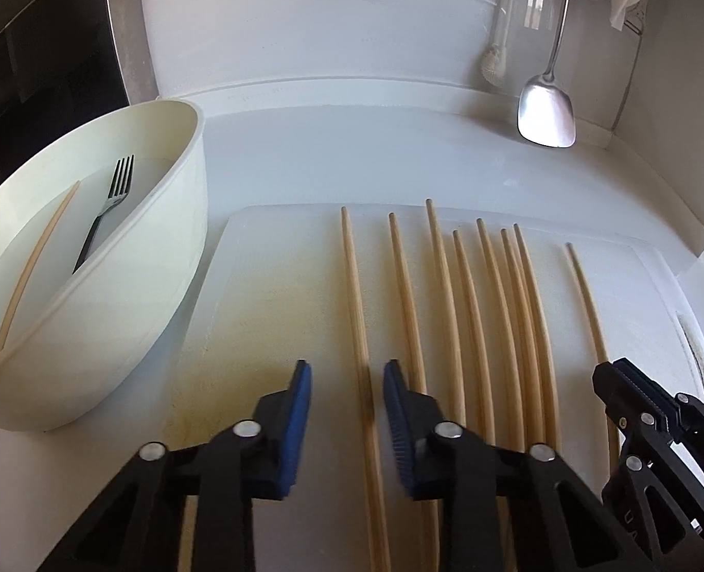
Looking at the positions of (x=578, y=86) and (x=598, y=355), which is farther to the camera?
(x=578, y=86)

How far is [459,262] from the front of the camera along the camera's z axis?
16.8 cm

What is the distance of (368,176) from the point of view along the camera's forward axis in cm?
24.3

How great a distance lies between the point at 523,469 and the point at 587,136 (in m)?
0.56

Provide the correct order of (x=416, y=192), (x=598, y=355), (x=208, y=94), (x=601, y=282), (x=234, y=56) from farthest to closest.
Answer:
(x=208, y=94), (x=234, y=56), (x=416, y=192), (x=601, y=282), (x=598, y=355)

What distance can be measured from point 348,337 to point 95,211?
0.743 ft

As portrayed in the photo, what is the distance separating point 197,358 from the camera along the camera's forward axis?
0.13 metres

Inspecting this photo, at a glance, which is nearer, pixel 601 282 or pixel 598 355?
pixel 598 355

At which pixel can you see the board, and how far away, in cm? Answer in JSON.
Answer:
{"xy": [254, 308], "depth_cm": 15.1}

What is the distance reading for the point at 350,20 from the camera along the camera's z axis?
286 millimetres

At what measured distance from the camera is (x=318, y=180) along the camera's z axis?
23.8 cm

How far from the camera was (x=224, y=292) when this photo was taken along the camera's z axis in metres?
0.16

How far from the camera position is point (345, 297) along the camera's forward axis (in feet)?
0.51

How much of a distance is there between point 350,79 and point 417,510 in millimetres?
428

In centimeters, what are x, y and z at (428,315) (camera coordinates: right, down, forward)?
(3.7, 1.4, 14.9)

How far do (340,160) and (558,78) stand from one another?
386 mm

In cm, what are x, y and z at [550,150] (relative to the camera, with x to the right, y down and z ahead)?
(26.2, -18.0, 32.8)

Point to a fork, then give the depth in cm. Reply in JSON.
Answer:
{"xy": [108, 210], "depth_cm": 18.6}

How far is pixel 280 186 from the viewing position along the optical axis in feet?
0.76
